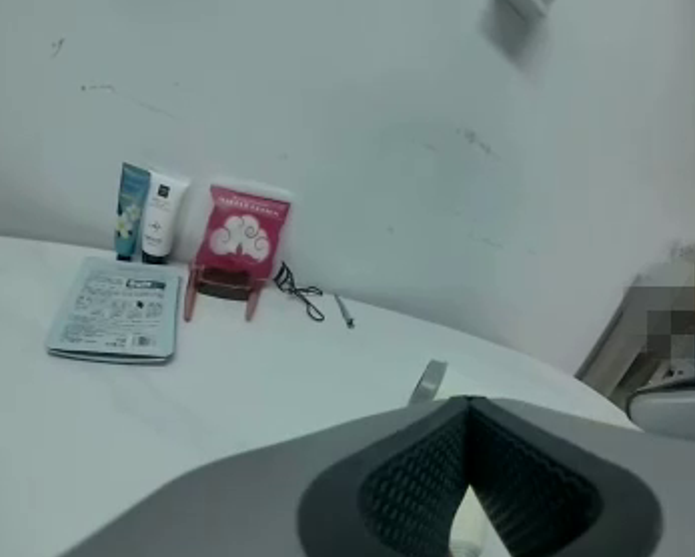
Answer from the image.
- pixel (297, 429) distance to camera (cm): 26.4
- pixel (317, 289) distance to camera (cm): 47.8
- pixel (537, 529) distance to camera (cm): 6.0
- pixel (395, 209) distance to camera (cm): 44.9
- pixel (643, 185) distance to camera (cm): 55.9
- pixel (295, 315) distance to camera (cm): 40.9
